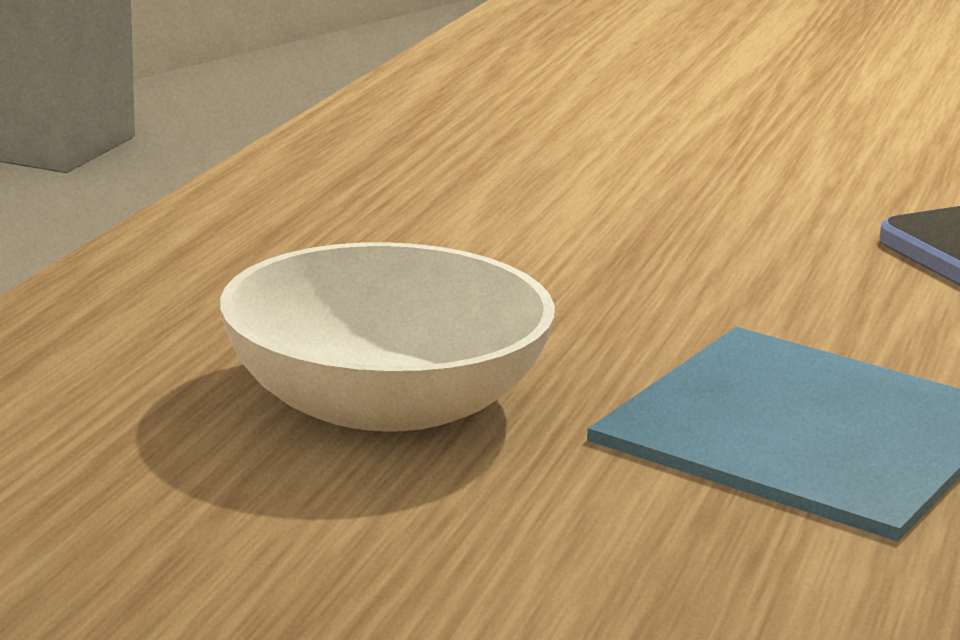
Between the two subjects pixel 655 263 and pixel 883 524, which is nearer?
pixel 883 524

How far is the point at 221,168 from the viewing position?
70.7cm

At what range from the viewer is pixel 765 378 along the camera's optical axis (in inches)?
21.42

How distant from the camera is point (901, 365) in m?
0.566

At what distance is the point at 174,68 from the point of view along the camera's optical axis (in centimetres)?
363.5

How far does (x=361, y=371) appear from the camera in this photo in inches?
18.77

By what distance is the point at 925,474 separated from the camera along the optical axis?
493mm

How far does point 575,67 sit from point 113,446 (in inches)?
16.35

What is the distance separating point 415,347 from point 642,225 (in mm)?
147

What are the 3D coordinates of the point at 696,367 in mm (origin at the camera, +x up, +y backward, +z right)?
(-14, -549, 63)

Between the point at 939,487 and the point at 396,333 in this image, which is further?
the point at 396,333

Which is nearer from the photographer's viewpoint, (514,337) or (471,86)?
(514,337)

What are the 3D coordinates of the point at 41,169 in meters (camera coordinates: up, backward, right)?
(0.243, -3.067, -0.708)

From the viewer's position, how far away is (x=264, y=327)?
0.534 metres

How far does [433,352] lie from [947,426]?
0.478 feet

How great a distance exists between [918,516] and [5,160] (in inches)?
108.95

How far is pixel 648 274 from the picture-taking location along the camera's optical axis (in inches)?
24.64

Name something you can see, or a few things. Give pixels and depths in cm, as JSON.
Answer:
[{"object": "tile", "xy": [799, 430], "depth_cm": 51.4}]
